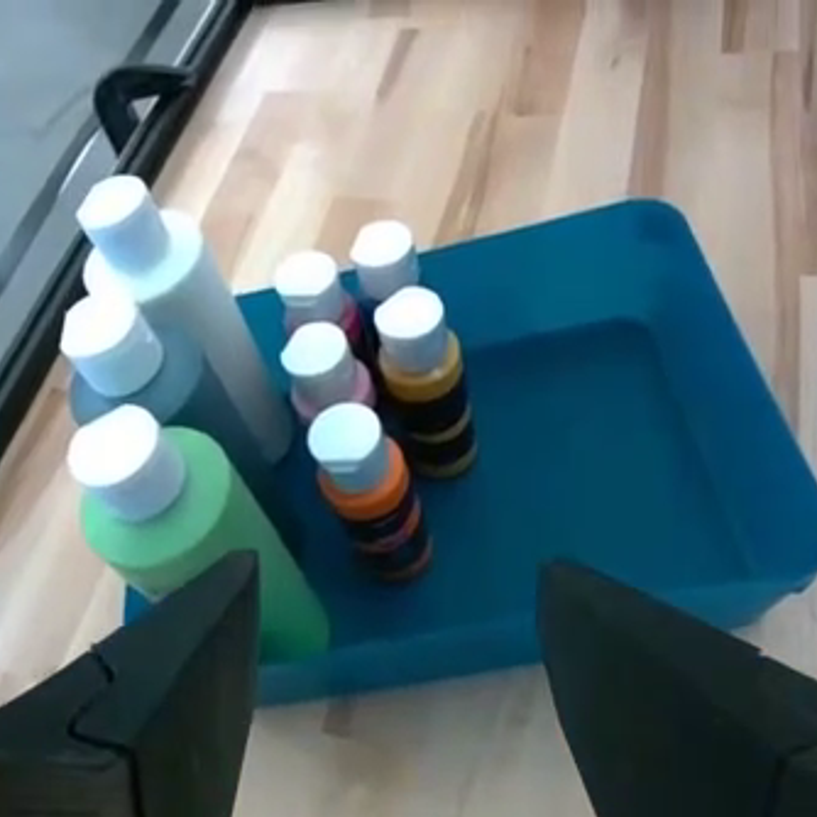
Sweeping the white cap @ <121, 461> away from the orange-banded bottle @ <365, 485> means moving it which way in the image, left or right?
Left
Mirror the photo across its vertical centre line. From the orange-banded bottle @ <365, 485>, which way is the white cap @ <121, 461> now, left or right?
Right
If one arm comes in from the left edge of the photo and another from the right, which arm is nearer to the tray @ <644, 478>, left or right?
Right
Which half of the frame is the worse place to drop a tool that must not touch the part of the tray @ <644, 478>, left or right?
Right
